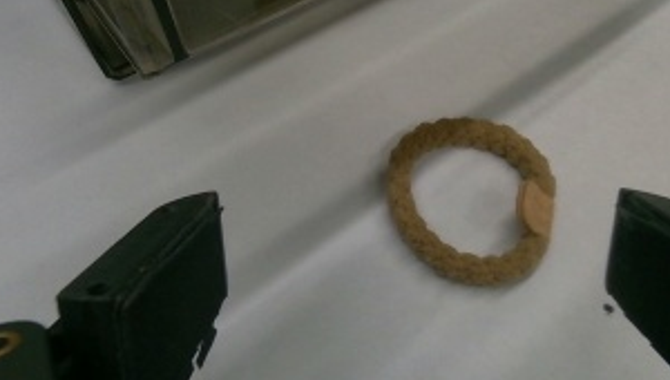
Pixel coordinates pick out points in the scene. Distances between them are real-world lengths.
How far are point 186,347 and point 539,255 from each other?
0.10 metres

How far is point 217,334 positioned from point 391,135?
3.28 inches

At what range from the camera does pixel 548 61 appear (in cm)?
18.3

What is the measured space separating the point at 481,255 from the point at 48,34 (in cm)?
17.2

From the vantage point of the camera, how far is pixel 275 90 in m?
0.17

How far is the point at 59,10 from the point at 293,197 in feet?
0.40

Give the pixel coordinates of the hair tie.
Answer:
(472, 202)

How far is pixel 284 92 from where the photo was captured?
0.17 m

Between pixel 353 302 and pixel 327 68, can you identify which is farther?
pixel 327 68

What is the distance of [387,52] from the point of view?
0.18m

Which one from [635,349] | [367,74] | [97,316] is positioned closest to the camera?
[97,316]

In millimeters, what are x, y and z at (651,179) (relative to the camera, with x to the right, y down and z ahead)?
(108, -3, 158)

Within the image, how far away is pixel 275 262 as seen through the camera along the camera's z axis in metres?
0.14

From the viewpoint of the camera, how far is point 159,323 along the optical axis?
0.07 m

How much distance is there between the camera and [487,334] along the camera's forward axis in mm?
134

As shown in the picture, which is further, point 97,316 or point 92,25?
point 92,25

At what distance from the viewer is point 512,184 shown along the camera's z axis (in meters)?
0.16

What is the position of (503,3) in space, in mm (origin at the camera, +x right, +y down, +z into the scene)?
(71, -78, 198)
